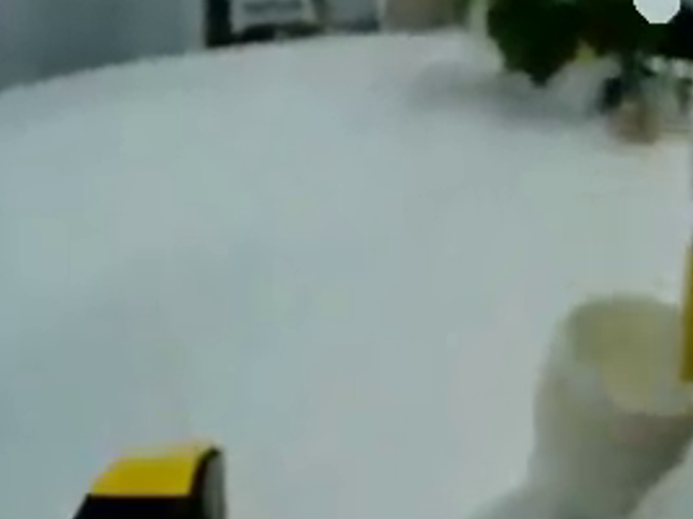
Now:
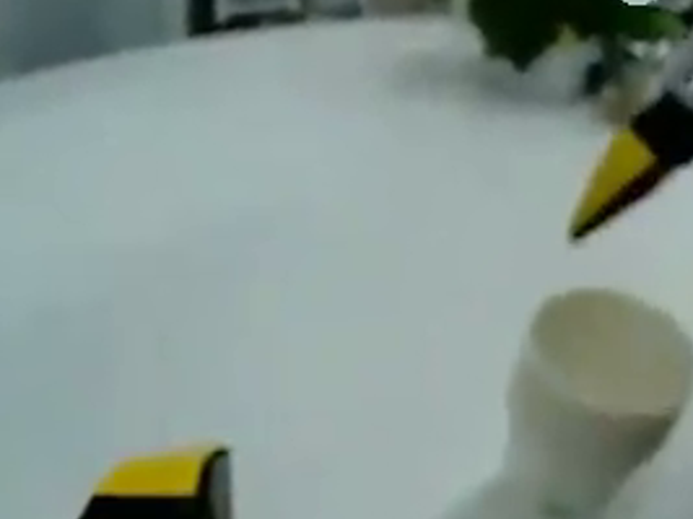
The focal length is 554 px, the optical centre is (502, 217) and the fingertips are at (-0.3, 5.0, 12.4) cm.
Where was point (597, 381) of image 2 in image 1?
[626, 381]
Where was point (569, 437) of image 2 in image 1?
[590, 448]
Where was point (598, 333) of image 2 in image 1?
[628, 334]
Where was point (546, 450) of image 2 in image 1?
[568, 461]
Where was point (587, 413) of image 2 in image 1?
[617, 417]
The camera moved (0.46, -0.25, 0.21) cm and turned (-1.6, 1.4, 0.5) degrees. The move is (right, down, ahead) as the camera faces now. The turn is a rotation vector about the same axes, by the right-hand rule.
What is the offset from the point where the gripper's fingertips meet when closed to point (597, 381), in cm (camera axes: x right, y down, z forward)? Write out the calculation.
In image 1: (626, 381)
Lens distortion: too large to triangulate
Estimated depth ≈ 22.6 cm
Right of the camera ≈ 4.0 cm
Down from the camera ≈ 7.0 cm
From the fingertips = (right, down, depth) - fingertips = (4.0, 7.0, 22.6) - (-0.3, 5.0, 12.4) = (4.3, 2.0, 10.2) cm
Between the fingers? no
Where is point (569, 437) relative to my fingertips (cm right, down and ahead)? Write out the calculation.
In image 1: (590, 448)
Lens distortion: too large to triangulate
Estimated depth ≈ 19.5 cm
Right of the camera ≈ 2.5 cm
Down from the camera ≈ 8.2 cm
From the fingertips = (right, down, depth) - fingertips = (2.5, 8.2, 19.5) - (-0.3, 5.0, 12.4) = (2.8, 3.2, 7.1) cm
Between the fingers? no
